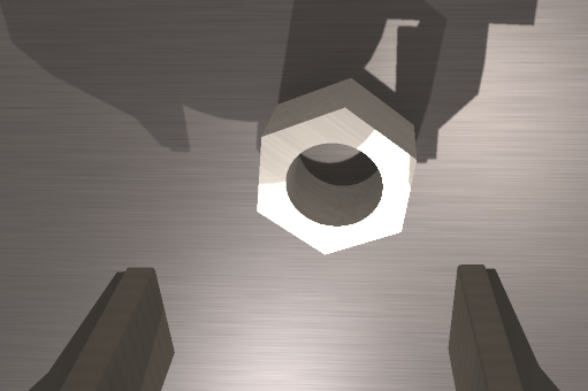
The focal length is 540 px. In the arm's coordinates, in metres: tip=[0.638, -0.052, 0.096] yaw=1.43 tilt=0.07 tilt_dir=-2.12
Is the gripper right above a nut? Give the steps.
Nut: at (320, 200)
Spot straight below the gripper: (334, 180)
Error right in the image ≈ -0.003 m
Error up in the image ≈ 0.000 m
Image right, in the arm's axes = (cos(yaw), sin(yaw)) = (cos(1.43), sin(1.43)) = (0.140, 0.990)
Image up, in the arm's axes = (-sin(yaw), cos(yaw)) = (-0.990, 0.140)
Move = error right · image right + error up · image up = -0.003 · (0.140, 0.990) + 0.000 · (-0.990, 0.140) = (0.000, -0.003) m
Target = tip + move = (0.638, -0.052) + (0.000, -0.003) = (0.638, -0.055) m
Length of the move = √(0.000² + (-0.003)²) = 0.003 m
Lined up (within 0.02 m)? 0.003 < 0.02, so yes
